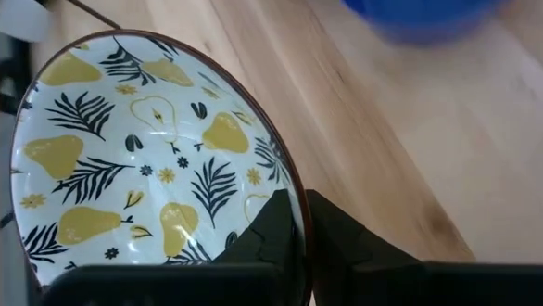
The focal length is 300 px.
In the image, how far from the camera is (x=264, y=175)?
0.12 metres

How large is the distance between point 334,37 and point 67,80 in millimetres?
192

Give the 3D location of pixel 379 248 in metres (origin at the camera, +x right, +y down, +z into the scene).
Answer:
(0.023, 0.021, 0.065)

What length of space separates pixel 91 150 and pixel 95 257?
51 millimetres

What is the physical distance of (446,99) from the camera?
0.645 ft

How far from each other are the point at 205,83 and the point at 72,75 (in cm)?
5.9

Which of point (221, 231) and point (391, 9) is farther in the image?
point (391, 9)

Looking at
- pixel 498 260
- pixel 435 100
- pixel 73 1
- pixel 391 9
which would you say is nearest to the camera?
pixel 498 260

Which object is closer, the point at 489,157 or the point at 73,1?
the point at 489,157

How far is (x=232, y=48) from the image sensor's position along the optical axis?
29.3cm

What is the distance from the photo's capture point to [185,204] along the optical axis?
0.14 meters

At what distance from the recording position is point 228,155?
0.13 meters

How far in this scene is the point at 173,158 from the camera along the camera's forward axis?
142 millimetres

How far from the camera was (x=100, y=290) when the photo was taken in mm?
35

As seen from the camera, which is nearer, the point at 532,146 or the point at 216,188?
the point at 216,188

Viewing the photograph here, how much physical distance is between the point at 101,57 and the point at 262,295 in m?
0.12

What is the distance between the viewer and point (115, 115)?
139mm

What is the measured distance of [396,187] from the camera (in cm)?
20.1

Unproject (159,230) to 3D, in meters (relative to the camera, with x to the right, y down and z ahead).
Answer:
(-0.055, 0.038, 0.147)

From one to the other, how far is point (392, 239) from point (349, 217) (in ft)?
0.44

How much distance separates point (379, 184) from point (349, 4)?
0.13 m

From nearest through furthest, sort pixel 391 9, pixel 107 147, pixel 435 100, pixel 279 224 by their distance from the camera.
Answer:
pixel 279 224 → pixel 107 147 → pixel 435 100 → pixel 391 9

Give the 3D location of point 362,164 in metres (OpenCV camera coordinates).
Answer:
(0.065, 0.008, 0.214)
